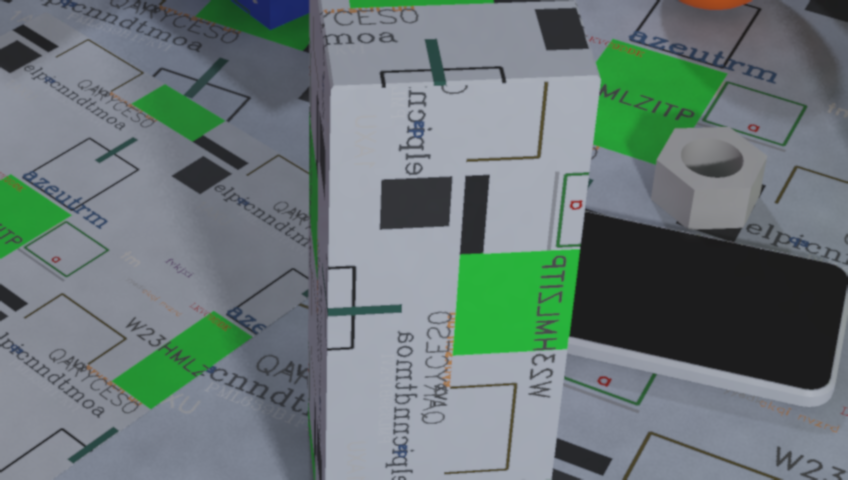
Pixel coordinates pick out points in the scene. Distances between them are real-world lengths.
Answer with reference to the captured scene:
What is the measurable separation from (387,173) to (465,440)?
0.11 metres

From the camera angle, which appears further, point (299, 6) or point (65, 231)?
point (299, 6)

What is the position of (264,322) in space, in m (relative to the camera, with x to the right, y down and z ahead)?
(-0.058, 0.030, 0.731)

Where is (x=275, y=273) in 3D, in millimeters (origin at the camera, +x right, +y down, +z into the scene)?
(-56, 13, 751)

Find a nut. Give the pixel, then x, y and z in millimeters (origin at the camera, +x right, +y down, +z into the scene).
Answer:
[708, 178], at (110, -24, 773)

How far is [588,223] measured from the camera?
30.25 inches

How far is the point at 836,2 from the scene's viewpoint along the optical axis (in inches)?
35.64

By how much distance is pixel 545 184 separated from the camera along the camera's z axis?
0.54 metres

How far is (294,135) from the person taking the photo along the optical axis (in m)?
0.81

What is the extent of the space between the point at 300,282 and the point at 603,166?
141 millimetres

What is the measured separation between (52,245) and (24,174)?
45mm

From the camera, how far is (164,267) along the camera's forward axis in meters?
0.75

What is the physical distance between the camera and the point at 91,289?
29.15 inches

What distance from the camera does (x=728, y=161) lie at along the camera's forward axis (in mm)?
795

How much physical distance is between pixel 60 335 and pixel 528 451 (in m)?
0.20

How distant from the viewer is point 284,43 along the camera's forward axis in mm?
864

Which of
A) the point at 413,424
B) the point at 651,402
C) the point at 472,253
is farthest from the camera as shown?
the point at 651,402

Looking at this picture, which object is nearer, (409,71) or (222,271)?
(409,71)
